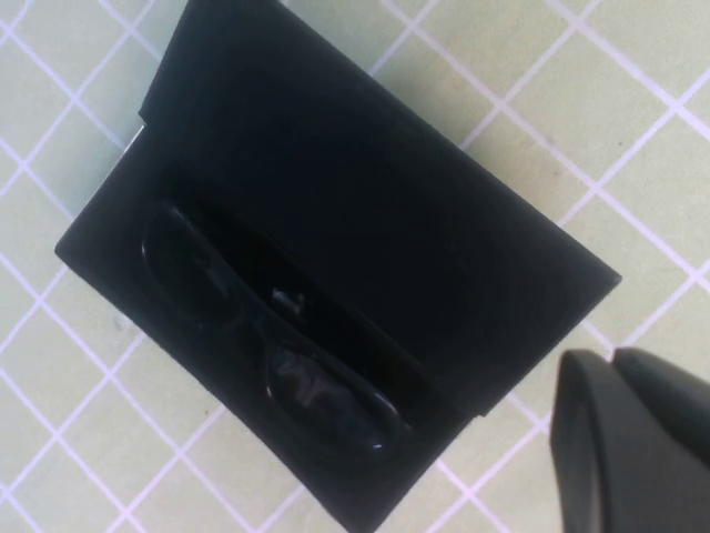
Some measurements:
In this image, the depth of the surface at (206, 250) is roughly 257 millimetres.
From the viewpoint of this photo, the surface at (208, 350) is 259 millimetres away.
The camera sees the surface at (549, 273) at a depth of 211 millimetres.
Going straight from the surface at (484, 458) to the surface at (146, 203) covers 171 millimetres.
From the camera's viewpoint, the closer of the surface at (146, 203) and the surface at (387, 208) is the surface at (387, 208).
The scene depth at the surface at (434, 331) is 227 millimetres.
The vector from the surface at (549, 273) to the surface at (434, 331) has a length of 42 millimetres.
